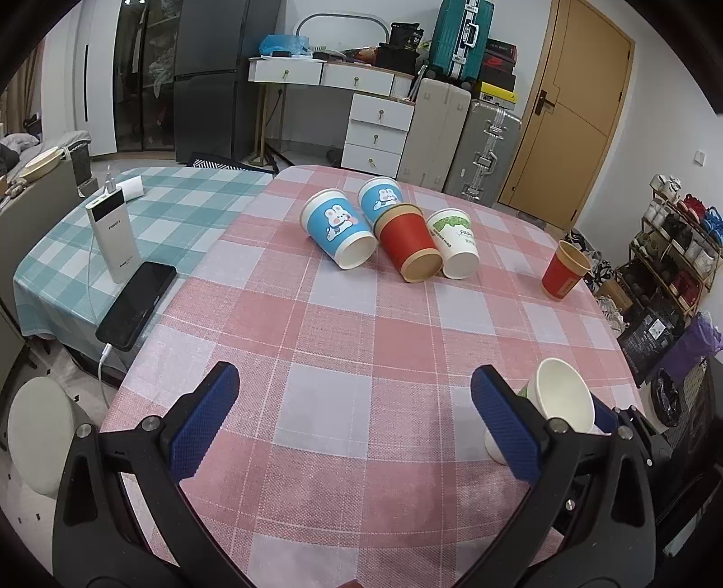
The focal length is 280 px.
The depth of the teal checked cloth at pixel column 181, row 204 is 56.8 centimetres.
The camera is separated from the red cup at pixel column 563, row 272 by 36.3 centimetres.
The picture puts the phone at pixel column 138, row 305 at a depth of 33.2 centimetres.
The teal checked cloth at pixel column 181, row 204 and the phone at pixel column 138, row 305 sit about 34.3 centimetres from each other.
Seen from the camera, the spot at pixel column 280, row 509 lies at a depth of 14.7 centimetres.
The spot at pixel column 415, row 191 has a depth from the camera of 60.2 centimetres.
The nearer to the camera, of the spot at pixel column 556, row 170 and the spot at pixel column 564, row 398, is the spot at pixel column 564, row 398.
